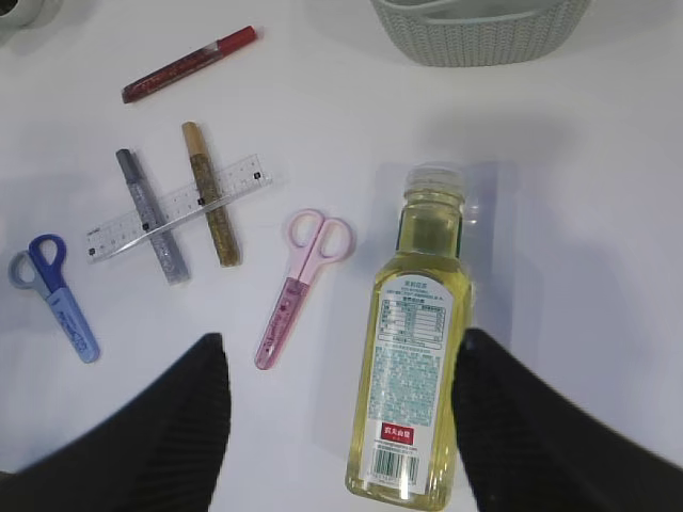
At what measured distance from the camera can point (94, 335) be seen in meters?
0.423

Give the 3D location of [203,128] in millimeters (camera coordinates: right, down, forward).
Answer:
(-119, -92, 445)

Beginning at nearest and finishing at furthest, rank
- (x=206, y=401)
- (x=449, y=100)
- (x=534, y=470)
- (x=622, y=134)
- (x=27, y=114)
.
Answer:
(x=534, y=470) < (x=206, y=401) < (x=622, y=134) < (x=449, y=100) < (x=27, y=114)

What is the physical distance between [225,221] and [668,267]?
310mm

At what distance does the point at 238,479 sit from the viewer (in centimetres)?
36.9

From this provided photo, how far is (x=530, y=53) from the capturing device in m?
0.372

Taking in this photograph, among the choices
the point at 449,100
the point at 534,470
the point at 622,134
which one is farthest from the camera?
the point at 449,100

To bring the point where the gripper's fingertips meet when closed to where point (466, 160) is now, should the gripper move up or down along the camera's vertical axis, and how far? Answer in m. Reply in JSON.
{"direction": "up", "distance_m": 0.081}

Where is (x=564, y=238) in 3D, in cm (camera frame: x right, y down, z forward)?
(14.8, 0.1, 35.4)

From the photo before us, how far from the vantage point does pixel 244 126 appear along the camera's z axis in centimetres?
43.6

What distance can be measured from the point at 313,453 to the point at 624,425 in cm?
19.9

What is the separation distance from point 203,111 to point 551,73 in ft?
0.915

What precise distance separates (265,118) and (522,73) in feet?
0.665

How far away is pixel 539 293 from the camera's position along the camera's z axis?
349 millimetres

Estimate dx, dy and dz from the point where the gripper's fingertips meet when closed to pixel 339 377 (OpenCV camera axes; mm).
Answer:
(-2, 74, 247)

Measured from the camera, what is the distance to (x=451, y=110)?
39.5cm

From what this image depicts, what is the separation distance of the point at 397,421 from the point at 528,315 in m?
0.119

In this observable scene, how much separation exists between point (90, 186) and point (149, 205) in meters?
0.073

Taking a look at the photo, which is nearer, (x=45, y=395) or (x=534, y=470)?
(x=534, y=470)

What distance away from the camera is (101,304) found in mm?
428

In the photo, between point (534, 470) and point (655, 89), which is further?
point (655, 89)

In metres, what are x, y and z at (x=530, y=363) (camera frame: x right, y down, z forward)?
(0.121, 0.082, 0.341)

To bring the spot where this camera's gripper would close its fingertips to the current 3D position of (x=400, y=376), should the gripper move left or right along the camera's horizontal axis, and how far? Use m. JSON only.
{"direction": "right", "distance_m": 0.034}

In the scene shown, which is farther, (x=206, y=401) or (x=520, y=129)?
(x=520, y=129)

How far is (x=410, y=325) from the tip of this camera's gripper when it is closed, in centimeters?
18.9

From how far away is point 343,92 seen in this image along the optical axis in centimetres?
42.1

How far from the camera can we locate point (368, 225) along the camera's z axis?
389mm
